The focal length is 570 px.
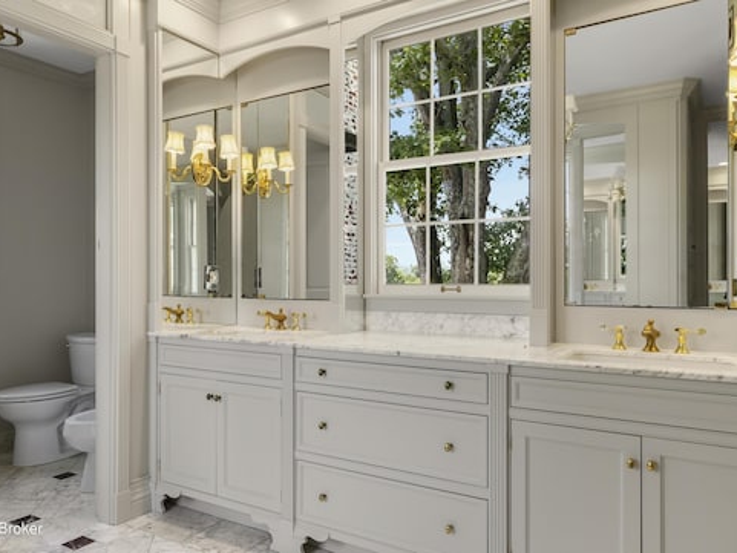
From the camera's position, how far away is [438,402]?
82.8 inches

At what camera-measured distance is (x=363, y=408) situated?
7.47 ft

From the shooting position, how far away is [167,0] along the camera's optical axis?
3080mm

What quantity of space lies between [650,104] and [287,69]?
6.34 ft

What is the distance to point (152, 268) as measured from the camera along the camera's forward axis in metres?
2.99

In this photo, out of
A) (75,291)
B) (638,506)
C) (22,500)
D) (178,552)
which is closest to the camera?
(638,506)

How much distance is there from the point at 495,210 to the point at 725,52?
3.51 ft

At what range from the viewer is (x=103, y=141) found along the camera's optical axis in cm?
286

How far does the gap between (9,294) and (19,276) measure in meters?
0.14

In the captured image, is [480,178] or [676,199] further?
[480,178]

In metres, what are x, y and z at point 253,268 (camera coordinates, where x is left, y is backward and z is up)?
(0.67, -3.36, 0.04)

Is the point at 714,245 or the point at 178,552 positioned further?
the point at 178,552

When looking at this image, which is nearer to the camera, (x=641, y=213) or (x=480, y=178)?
(x=641, y=213)

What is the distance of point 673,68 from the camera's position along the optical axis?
2.18m

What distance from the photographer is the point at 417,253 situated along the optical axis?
2.86 m

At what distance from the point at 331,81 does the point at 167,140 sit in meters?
1.03

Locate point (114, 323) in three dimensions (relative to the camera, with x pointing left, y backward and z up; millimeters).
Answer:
(1253, -2849, -234)

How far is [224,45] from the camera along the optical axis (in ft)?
11.2

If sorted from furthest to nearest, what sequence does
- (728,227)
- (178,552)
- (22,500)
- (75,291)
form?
(75,291), (22,500), (178,552), (728,227)

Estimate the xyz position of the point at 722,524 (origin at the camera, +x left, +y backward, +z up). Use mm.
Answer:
(-1042, -1638, -731)

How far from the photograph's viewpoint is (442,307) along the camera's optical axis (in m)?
2.75

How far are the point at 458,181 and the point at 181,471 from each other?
1971 mm

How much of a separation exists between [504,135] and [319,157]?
1.01 metres
